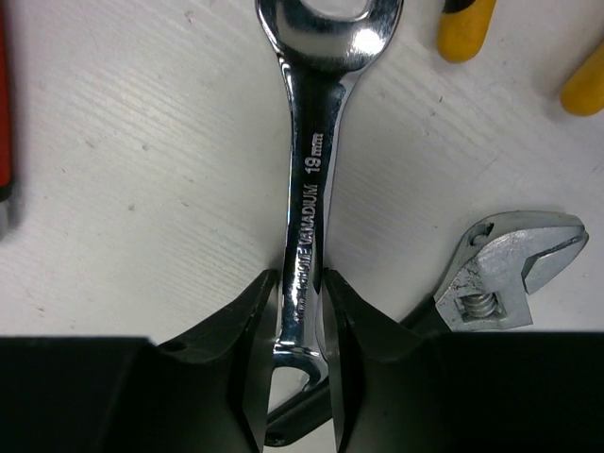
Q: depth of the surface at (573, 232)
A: Approx. 12.9 centimetres.
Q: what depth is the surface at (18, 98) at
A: Approx. 11.0 centimetres.
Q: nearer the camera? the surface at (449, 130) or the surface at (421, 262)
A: The surface at (449, 130).
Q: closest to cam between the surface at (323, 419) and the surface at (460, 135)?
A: The surface at (460, 135).
